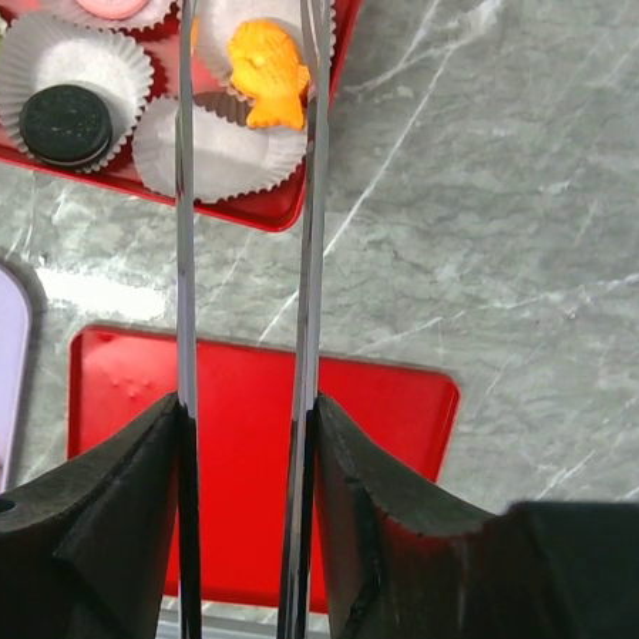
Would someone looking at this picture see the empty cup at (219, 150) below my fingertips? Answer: no
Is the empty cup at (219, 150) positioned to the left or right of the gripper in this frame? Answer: left
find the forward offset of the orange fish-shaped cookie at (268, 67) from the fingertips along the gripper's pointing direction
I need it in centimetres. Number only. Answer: 19.7
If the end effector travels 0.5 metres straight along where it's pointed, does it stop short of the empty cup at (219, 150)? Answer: no
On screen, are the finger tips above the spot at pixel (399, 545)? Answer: yes
